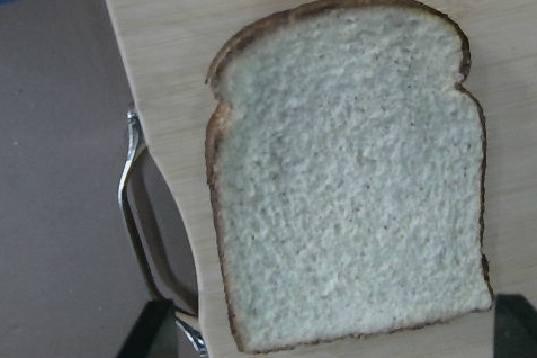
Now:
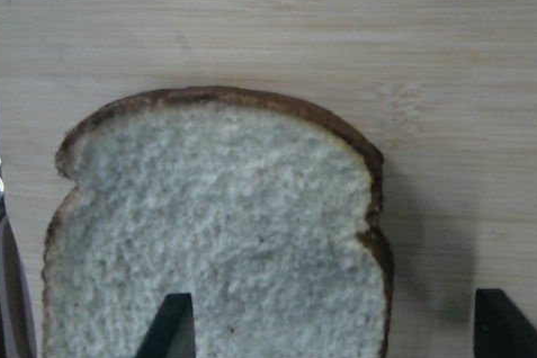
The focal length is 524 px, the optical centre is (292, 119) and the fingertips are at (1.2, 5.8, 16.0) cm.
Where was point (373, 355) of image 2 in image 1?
[476, 171]
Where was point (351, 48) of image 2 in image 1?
out of view
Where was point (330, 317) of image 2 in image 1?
[441, 153]
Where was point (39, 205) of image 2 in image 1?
[181, 137]
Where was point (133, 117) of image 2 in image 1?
[270, 37]
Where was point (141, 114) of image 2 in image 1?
[276, 33]
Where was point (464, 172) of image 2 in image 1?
[510, 25]
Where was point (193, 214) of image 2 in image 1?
[327, 103]
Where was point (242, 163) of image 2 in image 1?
[360, 54]
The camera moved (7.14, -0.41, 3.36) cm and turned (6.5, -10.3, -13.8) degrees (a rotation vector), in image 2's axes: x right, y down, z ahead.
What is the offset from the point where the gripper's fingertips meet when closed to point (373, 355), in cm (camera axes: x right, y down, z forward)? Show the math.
Same point in image 1: (476, 171)
Lens distortion: small
With the camera's turn undone = (476, 171) rotated by (-6.5, 10.3, 13.8) degrees = (567, 298)
Disparity in x = 567 - 373 = 194 px
Pixels from centre = 567 - 292 = 275 px
Depth = (focal length * move right - pixels from centre * move ahead) / disparity = (524 * 7.14 - 275 * 3.36) / 194 = (3741.36 - 924) / 194 = 2817.36 / 194 = 14.5 cm
Right of the camera = (x - centre x) * depth / focal length = (373 - 292) * 14.5 / 524 = 2.2 cm
Down from the camera = (y - centre y) * depth / focal length = (355 - 119) * 14.5 / 524 = 6.5 cm
Offset = (right, down, depth) - fingertips = (2.2, 6.5, 14.5) - (1.2, 5.8, 16.0) = (1.0, 0.7, -1.5) cm
Between the fingers? yes
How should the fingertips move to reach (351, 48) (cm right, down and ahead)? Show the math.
Same point in image 1: out of view, so can't triangulate
Depth ~ 14.3 cm
Right of the camera = (x - centre x) * depth / focal length = (351 - 292) * 14.3 / 524 = 1.6 cm
Down from the camera = (y - centre y) * depth / focal length = (48 - 119) * 14.3 / 524 = -1.9 cm
Offset = (right, down, depth) - fingertips = (1.6, -1.9, 14.3) - (1.2, 5.8, 16.0) = (0.4, -7.7, -1.7) cm
Between the fingers? no
